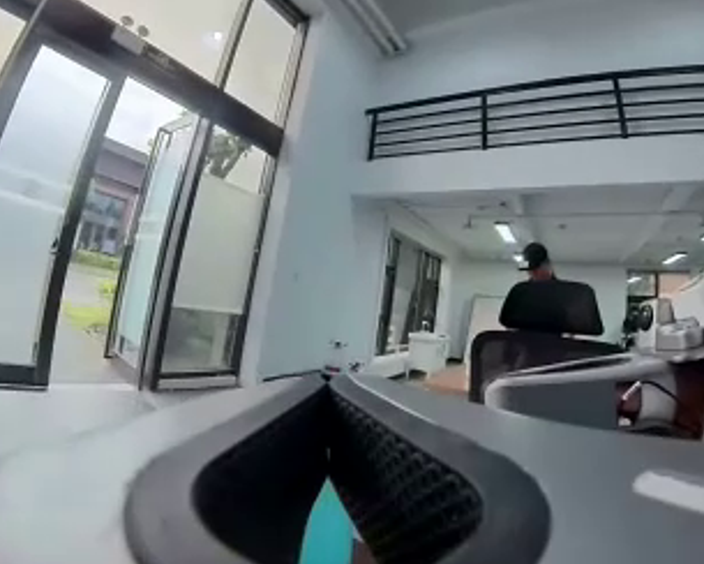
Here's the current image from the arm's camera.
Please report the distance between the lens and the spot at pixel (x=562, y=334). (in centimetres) It's about 112.2 centimetres away.
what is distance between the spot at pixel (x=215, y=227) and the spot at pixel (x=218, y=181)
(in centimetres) roughly 42.6 centimetres
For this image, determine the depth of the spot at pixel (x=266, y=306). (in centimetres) About 330.8 centimetres from the camera.
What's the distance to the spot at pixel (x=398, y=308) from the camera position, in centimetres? 638.5 centimetres.
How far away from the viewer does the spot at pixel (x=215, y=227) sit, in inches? About 118.0 inches.
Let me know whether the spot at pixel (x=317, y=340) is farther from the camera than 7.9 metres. No
